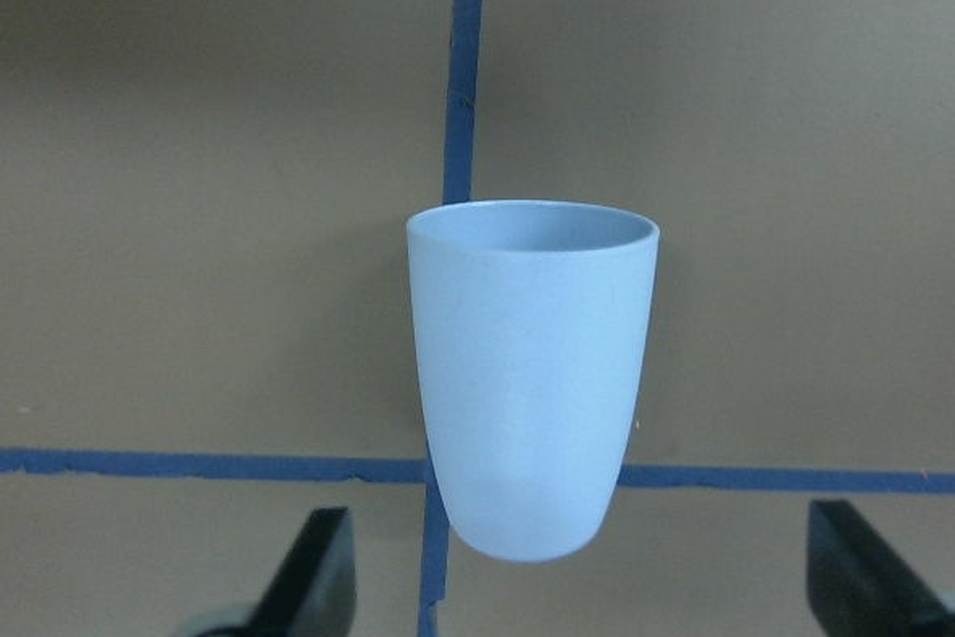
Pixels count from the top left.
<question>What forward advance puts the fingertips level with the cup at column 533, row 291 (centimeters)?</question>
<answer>5.1 cm</answer>
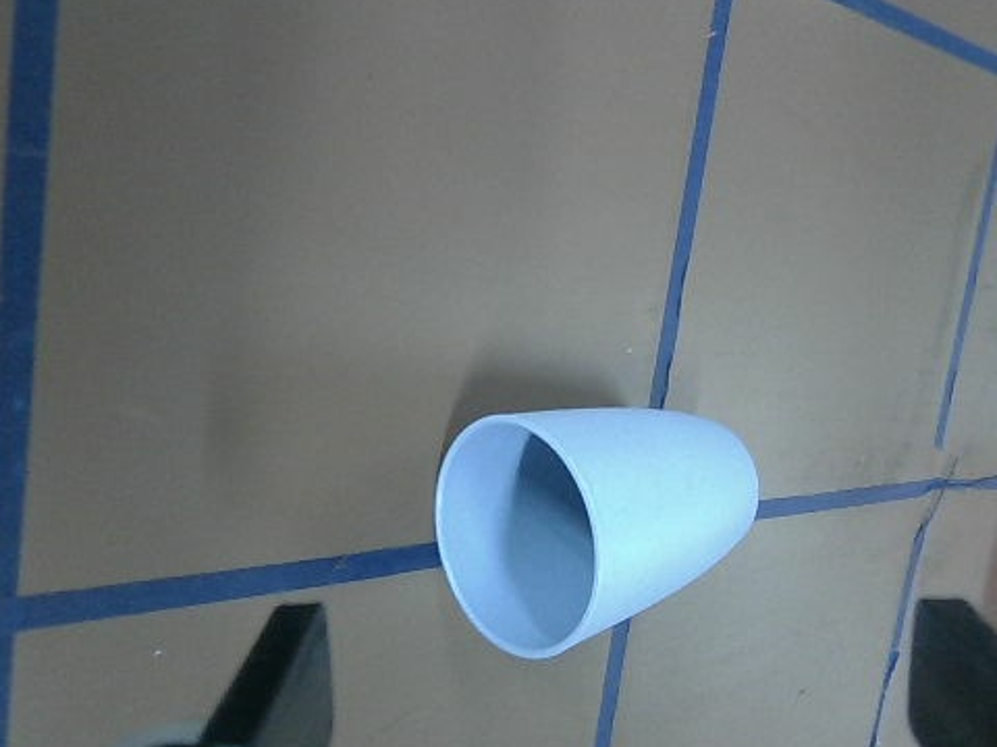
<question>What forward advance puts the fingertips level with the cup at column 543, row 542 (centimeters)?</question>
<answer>19.3 cm</answer>
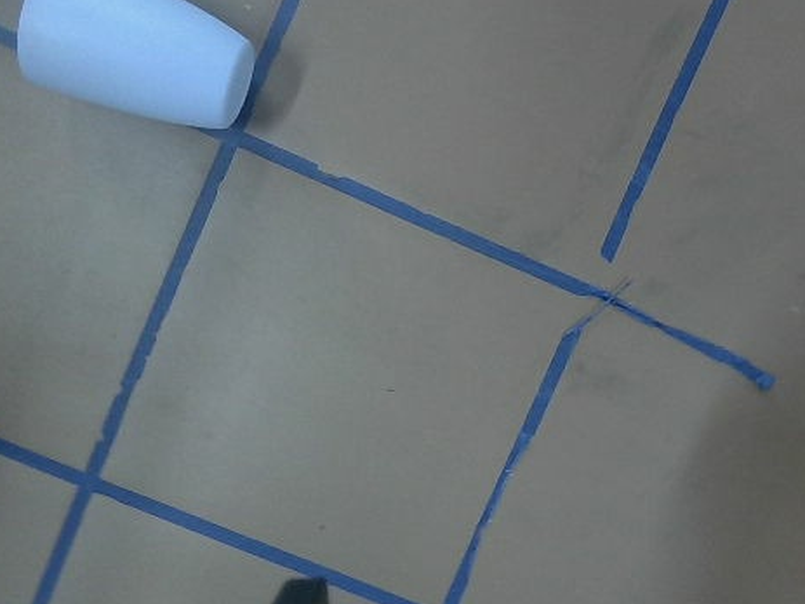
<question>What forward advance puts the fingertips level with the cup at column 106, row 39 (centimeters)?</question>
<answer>28.2 cm</answer>
